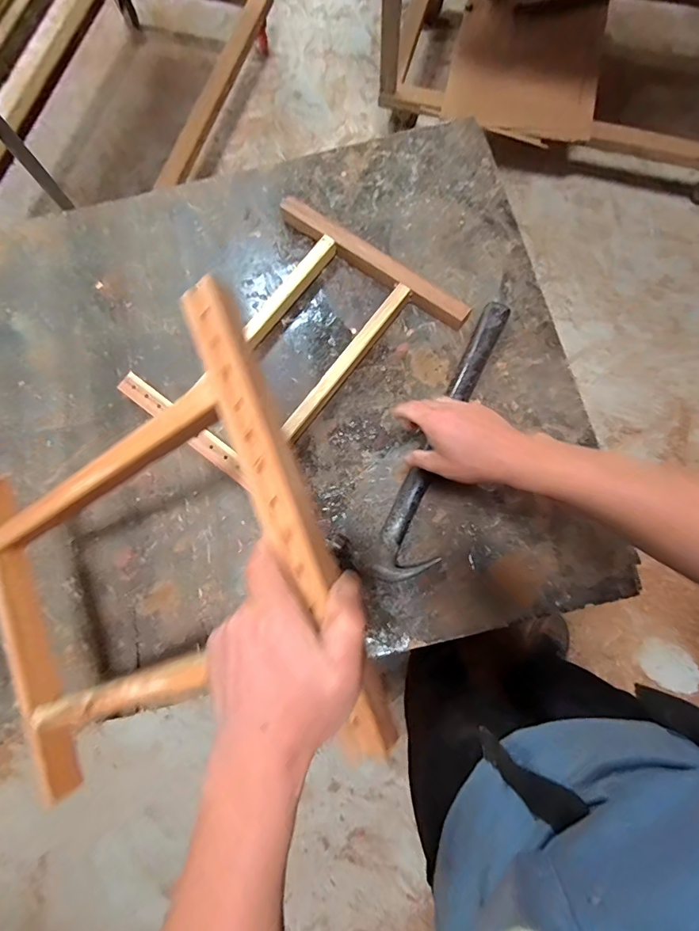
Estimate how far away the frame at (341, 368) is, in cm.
63.3
